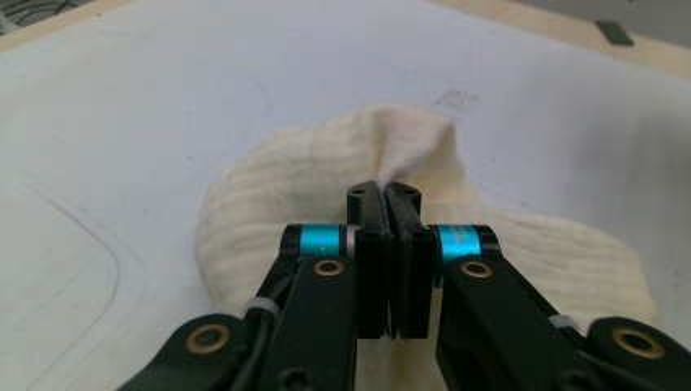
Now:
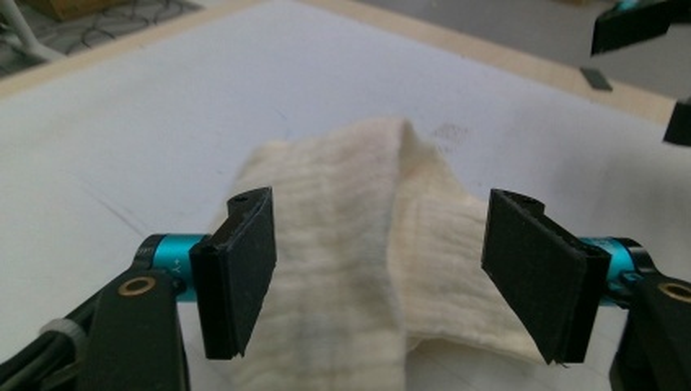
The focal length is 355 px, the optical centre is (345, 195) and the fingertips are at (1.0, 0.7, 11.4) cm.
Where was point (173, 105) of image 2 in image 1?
[136, 81]
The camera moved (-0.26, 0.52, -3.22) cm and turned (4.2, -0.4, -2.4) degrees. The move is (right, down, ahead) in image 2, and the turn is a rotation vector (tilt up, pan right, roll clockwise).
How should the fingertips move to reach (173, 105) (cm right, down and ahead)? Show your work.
In image 1: (136, 81)
Lens distortion: small
Without the rotation = (136, 81) rotated by (-4.2, 0.4, 2.4) degrees = (148, 101)
Shift in x = 148 - 173 = -25 px
Pixels from centre = 148 - 345 = -197 px
Depth = (focal length × move right - pixels from centre × move ahead) / shift = (355 × (-0.26) - (-197) × (-3.22)) / (-25) = (-92.3 - 634.34) / (-25) = -726.64 / (-25) = 29.1 cm
Right of the camera ≈ -14.2 cm
Down from the camera ≈ -7.5 cm
Offset = (right, down, depth) - fingertips = (-14.2, -7.5, 29.1) - (1.0, 0.7, 11.4) = (-15.2, -8.2, 17.7) cm
Between the fingers? no
